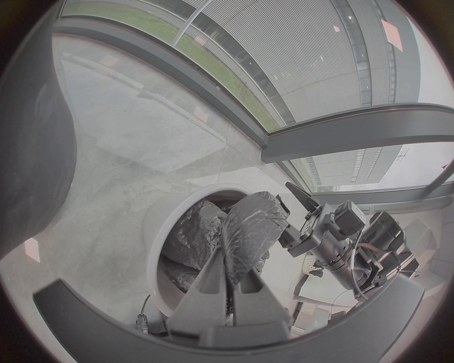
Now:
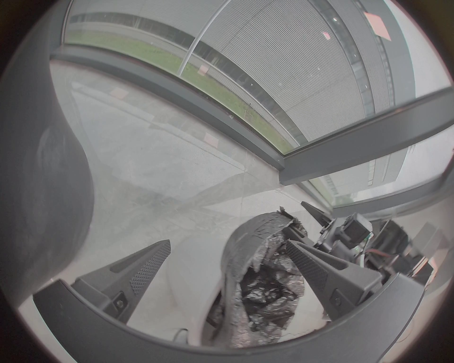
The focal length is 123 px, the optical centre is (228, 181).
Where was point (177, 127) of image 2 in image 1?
[162, 93]
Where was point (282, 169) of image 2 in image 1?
[265, 147]
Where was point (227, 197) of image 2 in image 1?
[206, 165]
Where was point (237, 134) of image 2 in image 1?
[222, 106]
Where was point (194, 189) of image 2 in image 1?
[173, 153]
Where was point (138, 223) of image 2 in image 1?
[116, 182]
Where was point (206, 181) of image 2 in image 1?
[185, 147]
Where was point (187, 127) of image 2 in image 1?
[172, 94]
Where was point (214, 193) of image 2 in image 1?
[192, 160]
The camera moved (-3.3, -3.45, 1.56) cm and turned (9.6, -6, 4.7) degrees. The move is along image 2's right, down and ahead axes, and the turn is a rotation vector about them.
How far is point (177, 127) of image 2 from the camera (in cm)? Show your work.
Match in image 1: (162, 93)
Lens distortion: too large to triangulate
Depth by eye ≈ 36.5 cm
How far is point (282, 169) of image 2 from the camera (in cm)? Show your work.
Match in image 1: (265, 147)
Lens distortion: small
With the camera's turn undone = (265, 147) rotated by (-9.6, 6, -4.7) degrees = (276, 164)
Parallax in x = 276 − 282 = -6 px, too small to triangulate
Depth by eye ≈ 65.2 cm
